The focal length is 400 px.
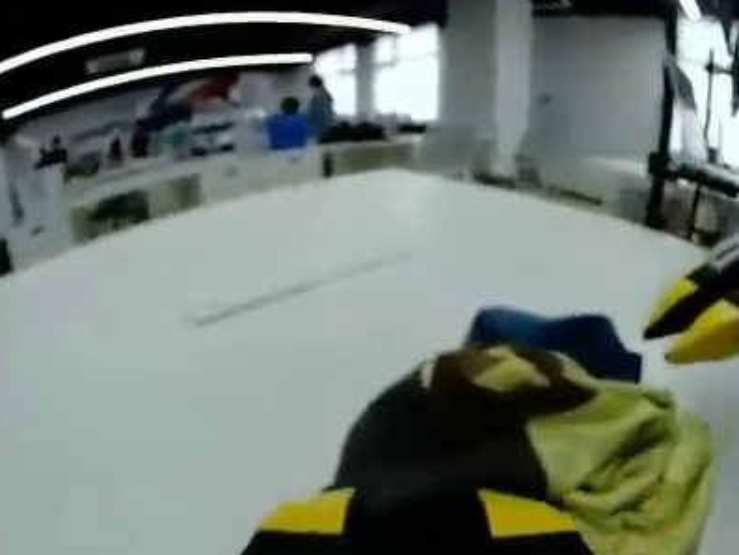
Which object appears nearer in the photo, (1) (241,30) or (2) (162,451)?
(2) (162,451)

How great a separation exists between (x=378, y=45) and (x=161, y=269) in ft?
19.775

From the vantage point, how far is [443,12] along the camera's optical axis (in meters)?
4.350

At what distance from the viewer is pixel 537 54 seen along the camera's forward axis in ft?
13.773

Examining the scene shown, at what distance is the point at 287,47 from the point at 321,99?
216.5cm

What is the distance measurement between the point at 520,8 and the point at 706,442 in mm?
5003

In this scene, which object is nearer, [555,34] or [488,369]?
[488,369]

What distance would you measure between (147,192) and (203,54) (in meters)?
2.674

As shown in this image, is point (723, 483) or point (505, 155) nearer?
point (723, 483)

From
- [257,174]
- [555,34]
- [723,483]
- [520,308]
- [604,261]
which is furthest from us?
[555,34]

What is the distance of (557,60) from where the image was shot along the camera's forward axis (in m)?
4.004

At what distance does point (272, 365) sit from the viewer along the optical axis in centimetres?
28.0

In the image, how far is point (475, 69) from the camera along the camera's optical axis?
12.839ft

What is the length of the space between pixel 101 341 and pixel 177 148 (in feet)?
18.308

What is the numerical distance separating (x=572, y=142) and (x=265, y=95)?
14.542 feet

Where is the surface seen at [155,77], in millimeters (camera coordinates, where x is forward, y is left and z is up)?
(4795, 3267, 3094)

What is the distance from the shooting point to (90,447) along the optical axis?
0.649 feet

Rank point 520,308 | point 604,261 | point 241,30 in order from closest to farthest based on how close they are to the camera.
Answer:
1. point 520,308
2. point 604,261
3. point 241,30

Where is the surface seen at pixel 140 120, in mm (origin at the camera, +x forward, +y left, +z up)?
(4871, 3436, 2428)

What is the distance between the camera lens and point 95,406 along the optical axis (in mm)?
237

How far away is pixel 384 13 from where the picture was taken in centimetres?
473.9

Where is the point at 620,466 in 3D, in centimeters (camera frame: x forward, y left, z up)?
(13.8, -11.3, -8.3)

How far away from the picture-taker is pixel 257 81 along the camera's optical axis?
5.505 m
